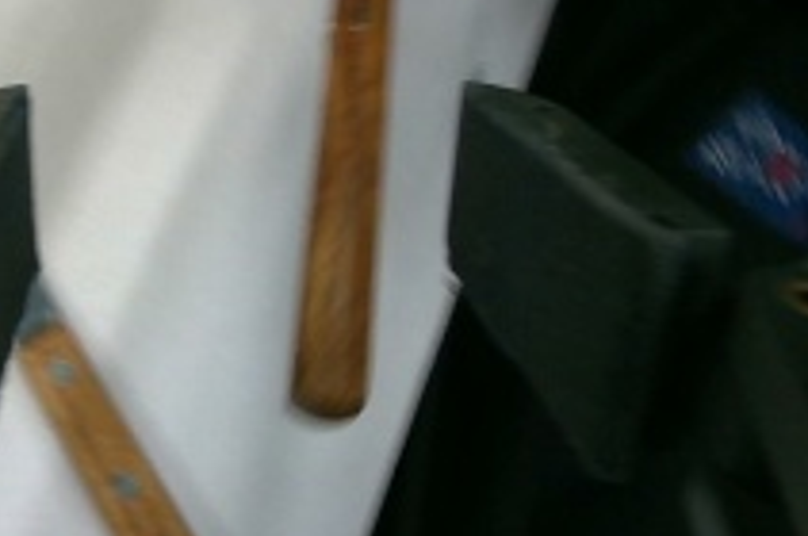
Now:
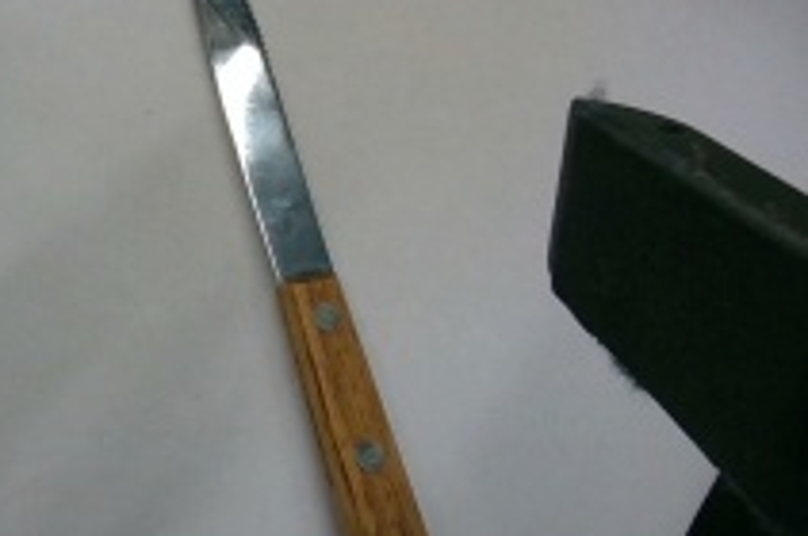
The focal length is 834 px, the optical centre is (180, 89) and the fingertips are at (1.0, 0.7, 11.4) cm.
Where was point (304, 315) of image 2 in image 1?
[41, 378]
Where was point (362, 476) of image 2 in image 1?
[121, 506]
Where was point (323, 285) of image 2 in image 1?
[54, 342]
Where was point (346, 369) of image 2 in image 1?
[90, 417]
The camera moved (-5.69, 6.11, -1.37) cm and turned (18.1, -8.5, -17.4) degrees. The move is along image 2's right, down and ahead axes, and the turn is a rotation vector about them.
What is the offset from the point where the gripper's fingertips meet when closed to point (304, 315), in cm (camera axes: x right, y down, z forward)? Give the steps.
Match in image 1: (41, 378)
Lens distortion: small
Corrected for the turn = (41, 378) rotated by (-18.1, 8.5, 17.4) degrees = (17, 658)
Parallax in y = 658 - 315 = 343 px
Pixels from centre = 658 - 89 = 569 px
Depth = (focal length * move down - pixels from centre * move ahead) / parallax = (834 * 6.11 - 569 * (-1.37)) / 343 = (5095.74 - (-779.53)) / 343 = 5875.27 / 343 = 17.1 cm
Right of the camera = (x - centre x) * depth / focal length = (304 - 180) * 17.1 / 834 = 2.5 cm
Down from the camera = (y - centre y) * depth / focal length = (315 - 89) * 17.1 / 834 = 4.6 cm
From the fingertips = (right, down, depth) - fingertips = (2.5, 4.6, 17.1) - (1.0, 0.7, 11.4) = (1.5, 3.9, 5.7) cm
Between the fingers? no
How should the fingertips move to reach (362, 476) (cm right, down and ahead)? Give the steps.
Match in image 1: (121, 506)
Lens distortion: small
Corrected for the turn = (121, 506) rotated by (-18.1, 8.5, 17.4) degrees = (48, 870)
Parallax in y = 870 - 476 = 394 px
Pixels from centre = 870 - 89 = 781 px
Depth = (focal length * move down - pixels from centre * move ahead) / parallax = (834 * 6.11 - 781 * (-1.37)) / 394 = (5095.74 - (-1069.97)) / 394 = 6165.71 / 394 = 15.6 cm
Right of the camera = (x - centre x) * depth / focal length = (362 - 180) * 15.6 / 834 = 3.4 cm
Down from the camera = (y - centre y) * depth / focal length = (476 - 89) * 15.6 / 834 = 7.2 cm
From the fingertips = (right, down, depth) - fingertips = (3.4, 7.2, 15.6) - (1.0, 0.7, 11.4) = (2.4, 6.5, 4.2) cm
Between the fingers? no
